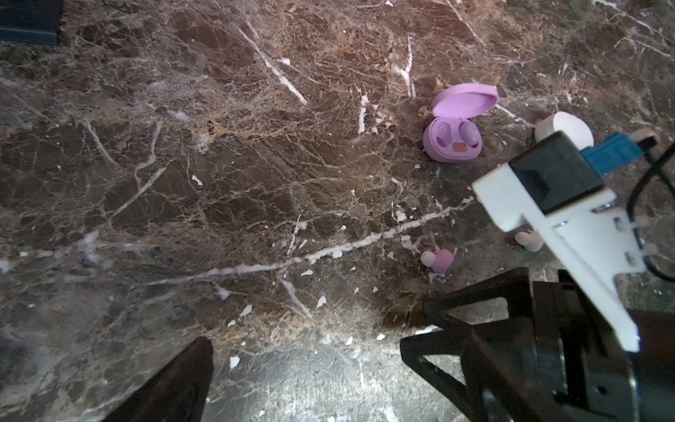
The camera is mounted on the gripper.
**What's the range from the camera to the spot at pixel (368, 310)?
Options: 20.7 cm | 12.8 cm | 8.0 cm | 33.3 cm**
20.7 cm

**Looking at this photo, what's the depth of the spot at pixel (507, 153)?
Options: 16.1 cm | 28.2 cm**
28.2 cm

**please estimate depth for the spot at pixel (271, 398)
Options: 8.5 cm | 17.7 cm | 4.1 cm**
17.7 cm

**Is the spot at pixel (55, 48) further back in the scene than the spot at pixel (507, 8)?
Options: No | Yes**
No

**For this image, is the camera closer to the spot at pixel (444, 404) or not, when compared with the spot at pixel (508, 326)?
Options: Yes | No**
No

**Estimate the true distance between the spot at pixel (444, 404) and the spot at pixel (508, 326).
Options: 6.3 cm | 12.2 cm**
12.2 cm

